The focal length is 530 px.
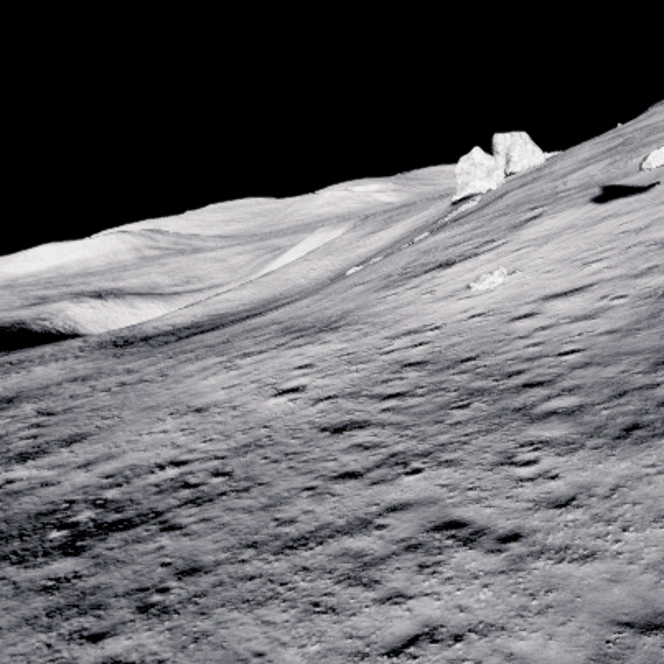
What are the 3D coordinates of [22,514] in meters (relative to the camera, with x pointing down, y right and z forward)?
(5.99, -9.82, 17.65)

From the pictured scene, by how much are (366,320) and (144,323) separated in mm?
59866

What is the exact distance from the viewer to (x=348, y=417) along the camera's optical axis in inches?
662

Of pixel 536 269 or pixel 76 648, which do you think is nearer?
pixel 76 648

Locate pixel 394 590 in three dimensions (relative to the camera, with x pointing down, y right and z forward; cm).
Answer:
(442, 107, 841)

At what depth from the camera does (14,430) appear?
30.9 metres

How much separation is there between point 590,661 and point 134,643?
7.83 metres

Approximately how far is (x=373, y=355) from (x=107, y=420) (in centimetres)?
1375

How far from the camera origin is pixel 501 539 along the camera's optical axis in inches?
343

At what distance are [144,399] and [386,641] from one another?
79.6 feet

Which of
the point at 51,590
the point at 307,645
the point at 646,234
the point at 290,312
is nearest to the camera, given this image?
the point at 307,645

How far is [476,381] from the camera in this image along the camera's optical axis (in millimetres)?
15937

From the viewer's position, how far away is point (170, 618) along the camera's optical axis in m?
9.74

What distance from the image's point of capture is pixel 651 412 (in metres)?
10.8

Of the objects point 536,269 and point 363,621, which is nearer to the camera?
point 363,621

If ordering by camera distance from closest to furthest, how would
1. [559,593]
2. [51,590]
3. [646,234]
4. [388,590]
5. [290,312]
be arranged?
[559,593] < [388,590] < [51,590] < [646,234] < [290,312]

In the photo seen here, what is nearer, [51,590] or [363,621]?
[363,621]

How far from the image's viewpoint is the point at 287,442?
16603 millimetres

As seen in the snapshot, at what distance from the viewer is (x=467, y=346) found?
1921 cm

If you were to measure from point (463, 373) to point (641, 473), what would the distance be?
26.8 ft

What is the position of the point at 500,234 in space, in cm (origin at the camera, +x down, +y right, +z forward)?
(-626, 1124, 3490)

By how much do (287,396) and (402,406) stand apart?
255 inches

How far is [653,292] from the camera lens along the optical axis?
672 inches
